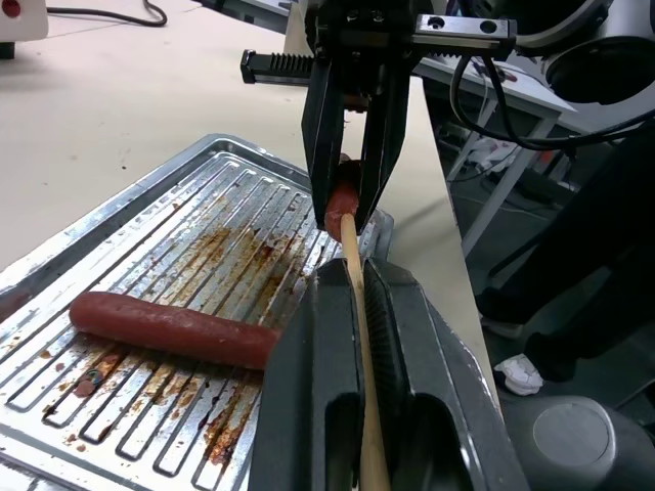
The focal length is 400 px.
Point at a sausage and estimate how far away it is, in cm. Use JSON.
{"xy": [119, 317], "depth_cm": 14.5}
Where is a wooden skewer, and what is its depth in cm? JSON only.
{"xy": [374, 476], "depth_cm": 6.4}
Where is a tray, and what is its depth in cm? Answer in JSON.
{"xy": [215, 234], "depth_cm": 21.2}
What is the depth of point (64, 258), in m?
0.17
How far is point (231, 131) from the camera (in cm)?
31.3
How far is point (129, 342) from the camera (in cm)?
14.6
